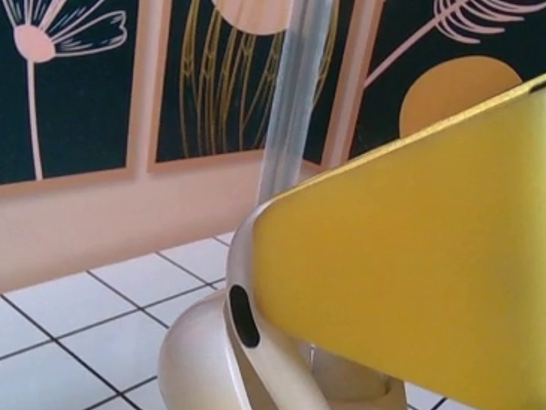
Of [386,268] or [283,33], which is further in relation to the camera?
[283,33]

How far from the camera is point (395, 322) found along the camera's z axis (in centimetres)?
6.2

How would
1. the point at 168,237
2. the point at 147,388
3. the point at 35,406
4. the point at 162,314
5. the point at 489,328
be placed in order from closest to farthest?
the point at 489,328 < the point at 35,406 < the point at 147,388 < the point at 162,314 < the point at 168,237

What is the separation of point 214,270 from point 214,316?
68.3 cm

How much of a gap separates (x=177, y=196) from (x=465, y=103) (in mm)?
389

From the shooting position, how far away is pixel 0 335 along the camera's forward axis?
55.5cm

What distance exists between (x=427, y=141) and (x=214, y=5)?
716 mm

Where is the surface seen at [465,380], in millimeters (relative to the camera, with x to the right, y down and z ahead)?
(20, 18, 57)

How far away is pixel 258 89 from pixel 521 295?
811 millimetres

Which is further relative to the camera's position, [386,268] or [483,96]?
[483,96]

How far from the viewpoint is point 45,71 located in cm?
59.8

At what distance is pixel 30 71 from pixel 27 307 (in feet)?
0.754

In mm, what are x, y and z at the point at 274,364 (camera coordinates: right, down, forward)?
(0, 20, 74)

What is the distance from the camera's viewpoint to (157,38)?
27.02 inches

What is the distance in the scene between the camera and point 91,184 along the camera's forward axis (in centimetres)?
68.4

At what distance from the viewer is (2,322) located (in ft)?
1.888

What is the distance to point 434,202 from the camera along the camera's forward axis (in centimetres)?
5.9

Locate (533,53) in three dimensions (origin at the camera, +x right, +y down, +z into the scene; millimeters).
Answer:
(304, -177, 681)

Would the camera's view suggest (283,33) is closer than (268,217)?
No

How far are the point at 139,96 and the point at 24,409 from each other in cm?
36.2

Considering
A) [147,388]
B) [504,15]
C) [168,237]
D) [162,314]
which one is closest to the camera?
[147,388]

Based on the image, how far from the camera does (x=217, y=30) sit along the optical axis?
2.459 ft

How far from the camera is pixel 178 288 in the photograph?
0.693m
